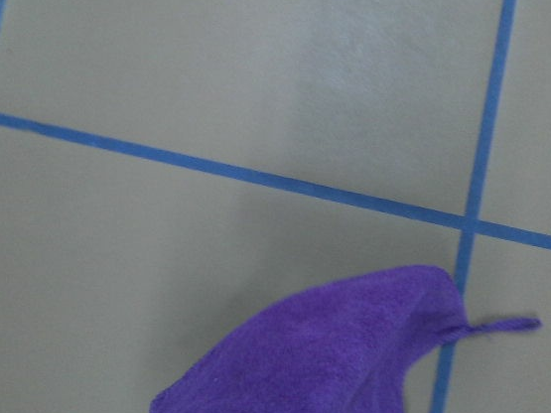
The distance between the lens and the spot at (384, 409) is 30.3 cm.
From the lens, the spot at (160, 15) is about 37.1 cm away.
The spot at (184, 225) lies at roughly 34.4 cm from the camera.
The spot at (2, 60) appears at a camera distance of 37.3 cm.
